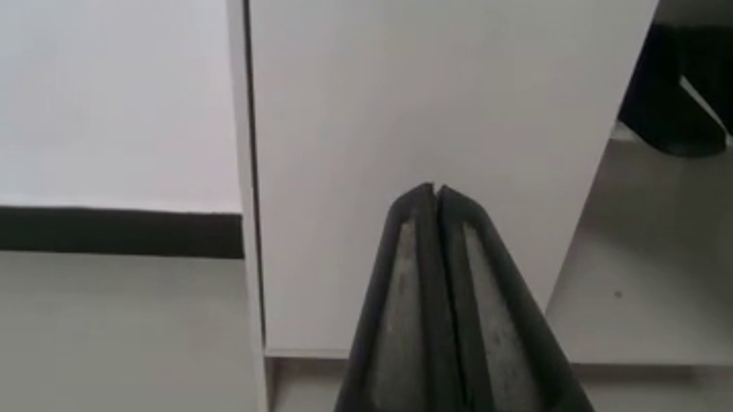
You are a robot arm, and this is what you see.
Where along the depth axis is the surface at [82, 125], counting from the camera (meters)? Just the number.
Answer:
0.835
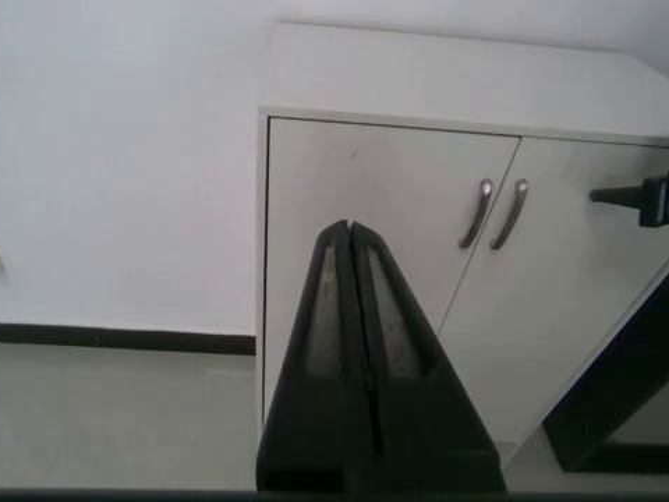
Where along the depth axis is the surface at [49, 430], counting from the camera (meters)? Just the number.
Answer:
1.015
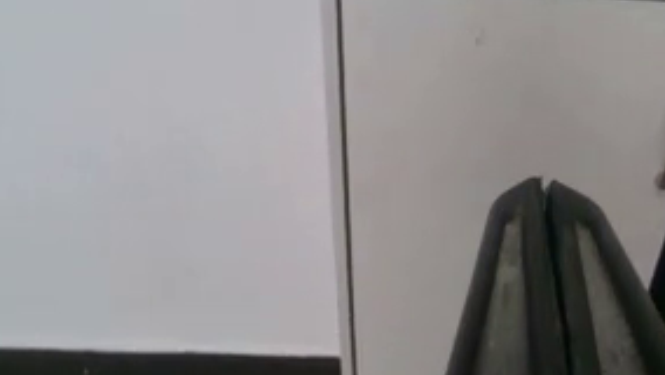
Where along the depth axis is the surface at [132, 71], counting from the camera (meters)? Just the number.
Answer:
0.942
